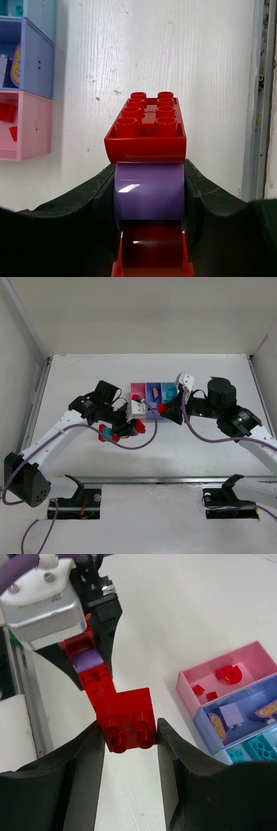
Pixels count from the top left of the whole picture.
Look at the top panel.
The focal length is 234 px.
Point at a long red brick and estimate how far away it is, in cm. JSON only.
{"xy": [145, 128], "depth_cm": 10.0}
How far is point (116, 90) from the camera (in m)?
0.32
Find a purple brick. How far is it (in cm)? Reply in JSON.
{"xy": [148, 190], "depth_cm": 10.0}
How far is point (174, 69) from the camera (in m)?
0.32
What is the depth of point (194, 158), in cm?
32.3
